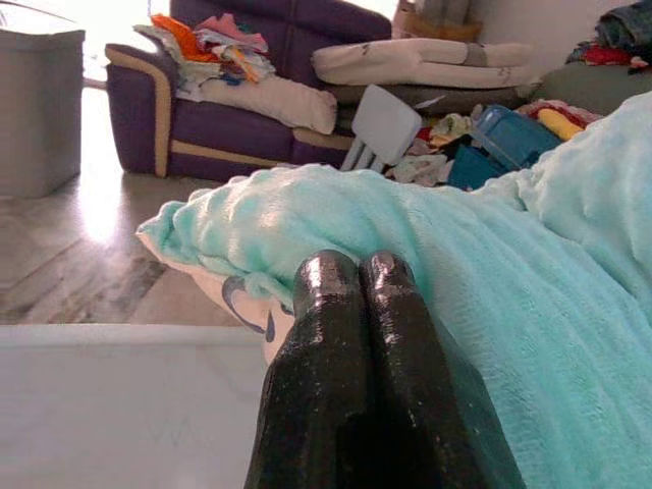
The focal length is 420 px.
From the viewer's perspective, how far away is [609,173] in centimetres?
17.6

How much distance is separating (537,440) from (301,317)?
57 mm

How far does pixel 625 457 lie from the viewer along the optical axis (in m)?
0.090

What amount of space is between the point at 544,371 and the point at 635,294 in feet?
0.238

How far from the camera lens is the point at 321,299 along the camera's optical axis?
73 mm

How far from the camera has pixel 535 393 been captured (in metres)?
0.091

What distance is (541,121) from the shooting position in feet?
3.287

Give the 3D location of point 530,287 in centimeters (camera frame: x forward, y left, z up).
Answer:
(11.6, -5.6, -1.3)

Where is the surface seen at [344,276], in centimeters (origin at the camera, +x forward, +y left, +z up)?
(8.4, -0.3, -0.7)

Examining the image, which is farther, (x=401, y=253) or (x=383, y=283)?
(x=401, y=253)

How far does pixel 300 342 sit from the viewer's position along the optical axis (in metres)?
0.064

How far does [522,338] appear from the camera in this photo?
101 millimetres

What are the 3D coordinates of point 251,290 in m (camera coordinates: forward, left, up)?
(0.124, 0.024, -0.014)

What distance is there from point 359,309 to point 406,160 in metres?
1.239

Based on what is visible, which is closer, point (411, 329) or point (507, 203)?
point (411, 329)

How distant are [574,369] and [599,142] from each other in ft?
0.448

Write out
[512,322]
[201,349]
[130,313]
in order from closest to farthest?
[512,322]
[201,349]
[130,313]

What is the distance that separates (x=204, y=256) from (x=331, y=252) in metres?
0.059

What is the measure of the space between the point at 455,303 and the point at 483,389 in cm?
3.6

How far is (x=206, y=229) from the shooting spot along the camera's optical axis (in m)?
0.136

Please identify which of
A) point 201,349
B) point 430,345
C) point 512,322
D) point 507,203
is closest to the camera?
point 430,345

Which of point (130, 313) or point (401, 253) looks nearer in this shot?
point (401, 253)

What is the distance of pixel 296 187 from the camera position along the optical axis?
0.127 meters
